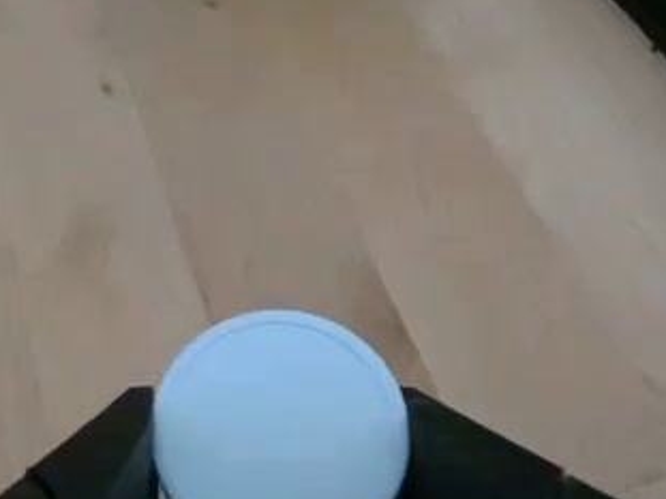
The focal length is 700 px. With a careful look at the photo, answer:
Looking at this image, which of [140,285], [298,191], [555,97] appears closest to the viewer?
[140,285]

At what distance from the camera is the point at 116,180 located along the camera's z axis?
0.20 m

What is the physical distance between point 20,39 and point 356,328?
15.9cm

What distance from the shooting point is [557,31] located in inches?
9.58

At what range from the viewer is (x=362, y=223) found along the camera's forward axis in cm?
19.8

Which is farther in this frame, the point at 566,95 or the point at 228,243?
the point at 566,95

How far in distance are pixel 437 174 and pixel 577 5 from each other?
0.284ft

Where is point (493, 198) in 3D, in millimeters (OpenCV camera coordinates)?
(43, -14, 205)

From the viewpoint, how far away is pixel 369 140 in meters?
0.21

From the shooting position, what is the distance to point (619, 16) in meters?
0.25

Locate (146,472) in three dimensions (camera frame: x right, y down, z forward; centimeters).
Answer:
(-2.3, 2.7, 8.1)

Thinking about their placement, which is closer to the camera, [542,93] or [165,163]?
[165,163]

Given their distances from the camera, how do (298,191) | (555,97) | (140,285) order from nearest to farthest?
(140,285)
(298,191)
(555,97)

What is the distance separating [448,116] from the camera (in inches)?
8.72

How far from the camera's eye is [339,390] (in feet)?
0.31

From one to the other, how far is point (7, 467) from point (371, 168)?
0.13 m

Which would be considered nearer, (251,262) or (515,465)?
(515,465)

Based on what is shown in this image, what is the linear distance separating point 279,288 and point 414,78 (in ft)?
0.28

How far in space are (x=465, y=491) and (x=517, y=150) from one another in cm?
15.2

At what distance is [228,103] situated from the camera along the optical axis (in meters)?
0.22

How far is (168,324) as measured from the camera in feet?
0.58

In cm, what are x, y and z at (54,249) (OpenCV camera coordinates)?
(-7.9, 0.0, 18.7)

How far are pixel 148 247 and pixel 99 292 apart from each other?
0.75 inches
